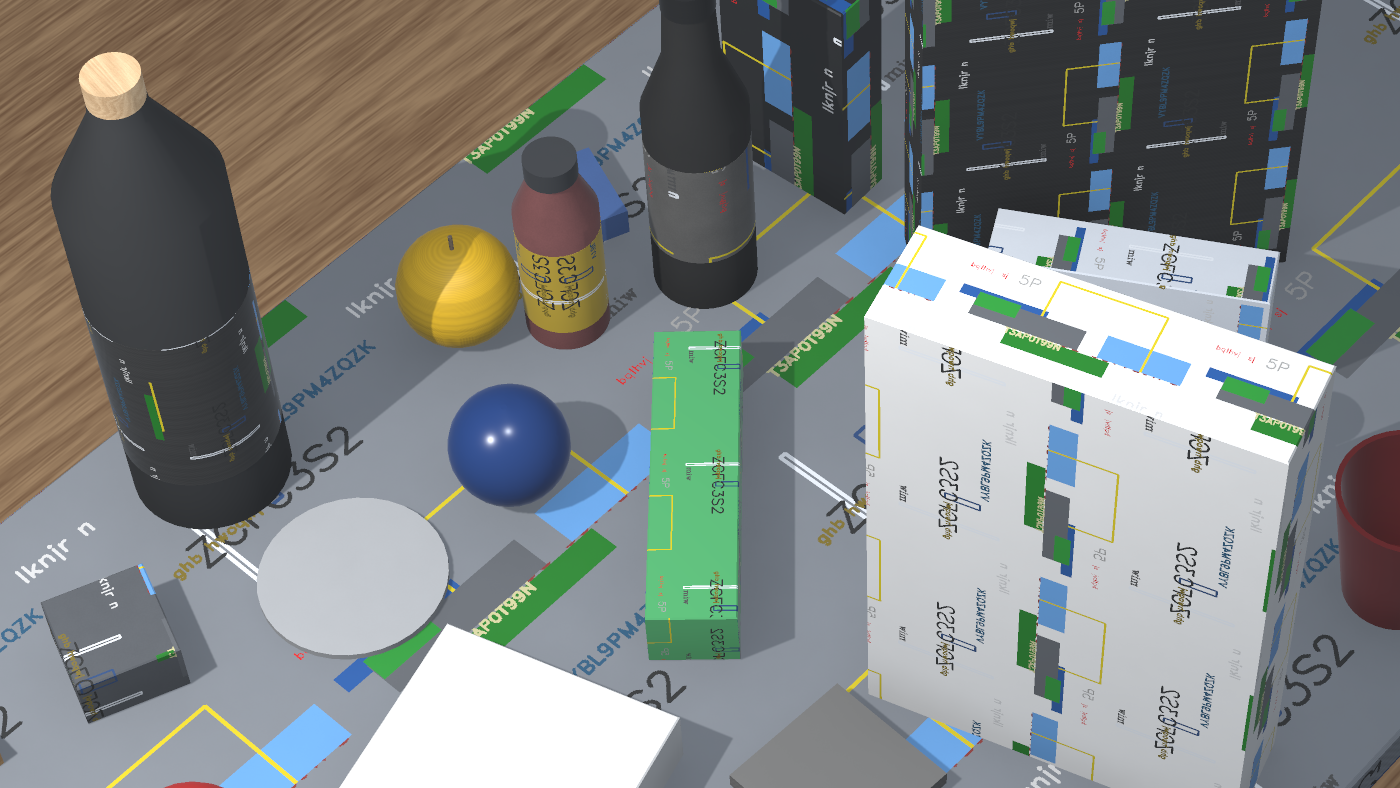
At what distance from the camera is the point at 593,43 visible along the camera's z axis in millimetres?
2940

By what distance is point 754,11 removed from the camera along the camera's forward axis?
187.8 centimetres

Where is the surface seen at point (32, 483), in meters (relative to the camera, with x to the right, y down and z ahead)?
(-0.530, 0.071, 2.667)

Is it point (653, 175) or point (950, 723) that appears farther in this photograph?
point (653, 175)

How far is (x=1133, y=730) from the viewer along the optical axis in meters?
1.65

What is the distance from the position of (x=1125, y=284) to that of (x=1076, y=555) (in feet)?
0.91

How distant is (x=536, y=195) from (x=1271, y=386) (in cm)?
49.5

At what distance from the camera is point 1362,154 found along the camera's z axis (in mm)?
1963

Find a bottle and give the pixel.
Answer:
(559, 248)

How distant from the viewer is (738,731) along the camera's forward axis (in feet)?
5.69

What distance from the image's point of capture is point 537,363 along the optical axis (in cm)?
189.4

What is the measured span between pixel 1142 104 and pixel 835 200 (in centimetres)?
22.4

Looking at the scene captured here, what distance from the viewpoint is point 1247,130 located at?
1822 mm

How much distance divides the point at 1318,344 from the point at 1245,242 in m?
0.07

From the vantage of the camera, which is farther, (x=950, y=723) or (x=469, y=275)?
(x=469, y=275)

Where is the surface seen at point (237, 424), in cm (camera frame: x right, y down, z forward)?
(-24.4, 1.6, 177.6)

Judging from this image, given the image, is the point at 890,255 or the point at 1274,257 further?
the point at 890,255

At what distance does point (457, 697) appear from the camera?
171.3cm
